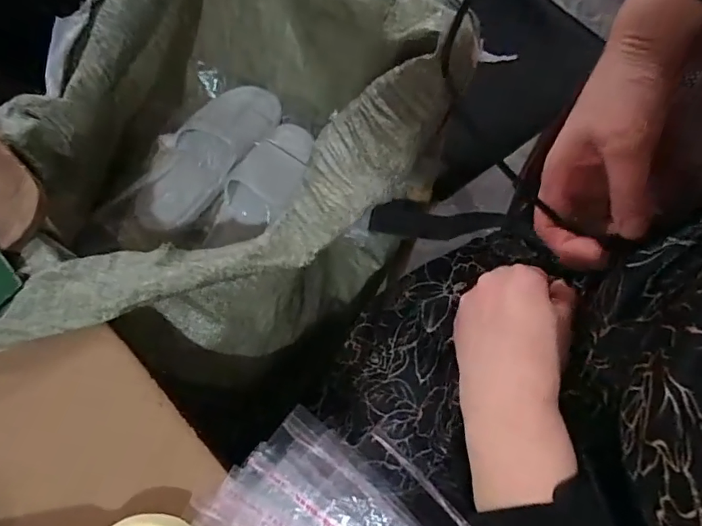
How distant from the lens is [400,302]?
1.624 ft

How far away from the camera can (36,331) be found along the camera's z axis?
37.9 cm

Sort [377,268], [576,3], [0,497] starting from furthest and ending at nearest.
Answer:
[576,3], [377,268], [0,497]

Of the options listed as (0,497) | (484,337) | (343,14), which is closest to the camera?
(484,337)

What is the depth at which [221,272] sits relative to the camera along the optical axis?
1.369 ft

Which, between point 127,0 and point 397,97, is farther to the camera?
point 127,0

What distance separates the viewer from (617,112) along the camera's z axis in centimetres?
29.6

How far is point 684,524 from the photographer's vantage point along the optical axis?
173mm

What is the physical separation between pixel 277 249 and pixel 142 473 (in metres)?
0.209

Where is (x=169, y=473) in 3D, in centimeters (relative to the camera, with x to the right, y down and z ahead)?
(-13.1, 15.2, 35.1)

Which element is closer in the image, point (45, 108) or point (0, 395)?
point (0, 395)

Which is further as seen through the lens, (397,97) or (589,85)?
(397,97)

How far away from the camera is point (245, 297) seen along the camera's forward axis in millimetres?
476

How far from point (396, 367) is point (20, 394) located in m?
0.313

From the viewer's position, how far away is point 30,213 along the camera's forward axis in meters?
0.419

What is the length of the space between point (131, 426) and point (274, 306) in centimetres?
17.9

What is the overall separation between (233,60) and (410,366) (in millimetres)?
567

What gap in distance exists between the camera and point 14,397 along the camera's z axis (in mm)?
379

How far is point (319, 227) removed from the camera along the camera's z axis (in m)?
0.448

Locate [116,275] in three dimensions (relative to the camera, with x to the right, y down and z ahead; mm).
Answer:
(-196, 11, 406)

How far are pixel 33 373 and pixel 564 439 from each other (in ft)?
1.255

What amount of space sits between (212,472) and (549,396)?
0.235 m

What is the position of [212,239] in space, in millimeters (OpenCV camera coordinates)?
(-189, -32, 667)
